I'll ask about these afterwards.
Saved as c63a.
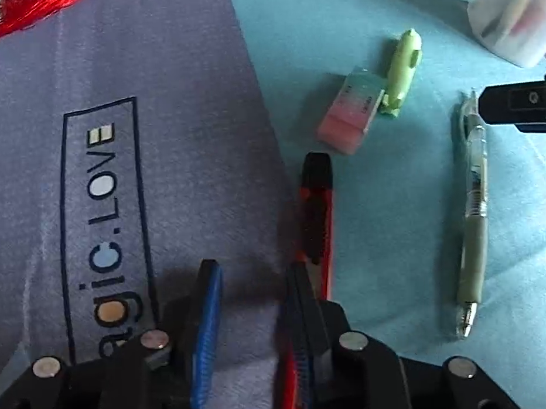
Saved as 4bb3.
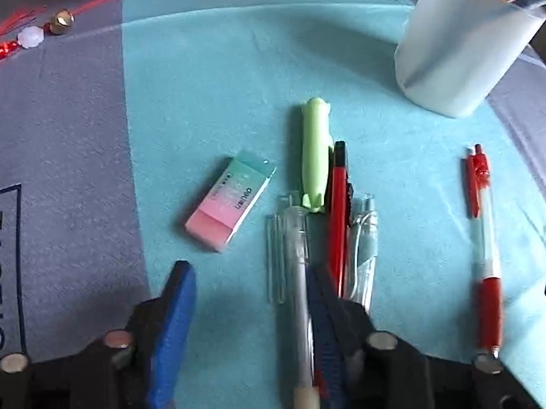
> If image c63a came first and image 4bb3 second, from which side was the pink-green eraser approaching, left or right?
Right
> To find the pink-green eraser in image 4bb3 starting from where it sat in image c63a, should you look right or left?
Left
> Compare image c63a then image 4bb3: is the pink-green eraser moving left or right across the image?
Left
